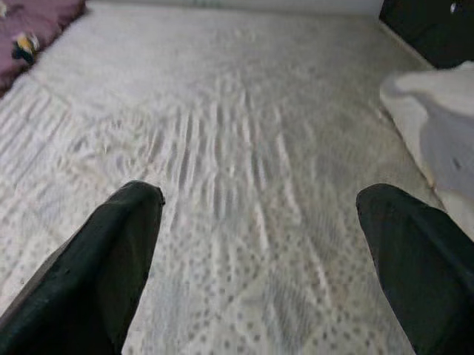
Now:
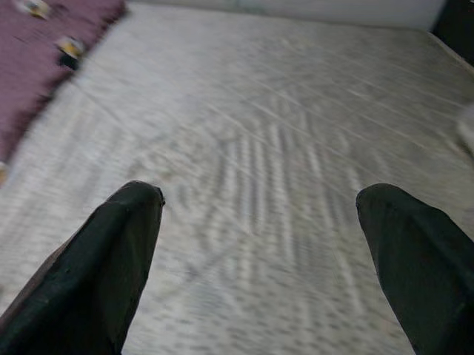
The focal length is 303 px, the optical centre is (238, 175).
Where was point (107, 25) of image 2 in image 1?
[67, 23]
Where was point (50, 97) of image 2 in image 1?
[7, 87]
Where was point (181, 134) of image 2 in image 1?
[126, 114]
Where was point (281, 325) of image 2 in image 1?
[193, 259]
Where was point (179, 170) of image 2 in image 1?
[120, 143]
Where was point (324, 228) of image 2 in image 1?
[246, 184]
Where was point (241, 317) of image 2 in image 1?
[159, 254]
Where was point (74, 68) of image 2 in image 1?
[31, 62]
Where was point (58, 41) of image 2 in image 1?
[14, 37]
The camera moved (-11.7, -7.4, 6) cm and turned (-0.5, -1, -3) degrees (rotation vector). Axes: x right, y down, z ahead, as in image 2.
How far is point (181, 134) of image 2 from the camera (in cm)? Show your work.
Same point in image 1: (126, 114)
Lens distortion: small
Without the rotation = (126, 114) rotated by (0.5, 1, 3) degrees = (135, 106)
Shift in x = 135 - 181 = -46 px
Pixels from centre = 135 - 238 = -103 px
Depth = (focal length * move right - pixels from centre * move ahead) / shift = (303 * (-11.7) - (-103) * 6) / (-46) = (-3545.1 - (-618)) / (-46) = -2927.1 / (-46) = 63.6 cm
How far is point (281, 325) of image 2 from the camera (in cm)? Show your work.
Same point in image 1: (193, 259)
Lens distortion: small
Without the rotation = (193, 259) rotated by (0.5, 1, 3) degrees = (194, 254)
Shift in x = 194 - 281 = -87 px
Pixels from centre = 194 - 238 = -44 px
Depth = (focal length * move right - pixels from centre * move ahead) / shift = (303 * (-11.7) - (-44) * 6) / (-87) = (-3545.1 - (-264)) / (-87) = -3281.1 / (-87) = 37.7 cm
